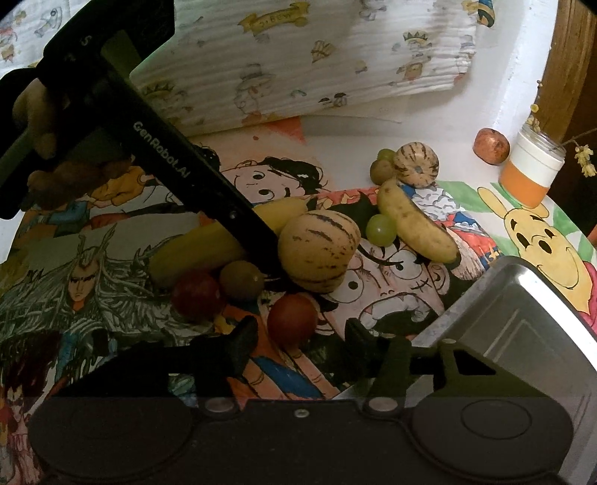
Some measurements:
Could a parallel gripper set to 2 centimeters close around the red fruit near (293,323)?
No.
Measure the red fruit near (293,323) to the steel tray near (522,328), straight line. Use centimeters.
18.3 centimeters.
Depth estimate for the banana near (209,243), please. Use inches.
6.6 inches.
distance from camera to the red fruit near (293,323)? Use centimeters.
14.9 centimeters.
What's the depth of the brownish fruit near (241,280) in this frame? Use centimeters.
16.3 centimeters.
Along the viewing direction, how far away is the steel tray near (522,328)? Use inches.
6.5 inches.
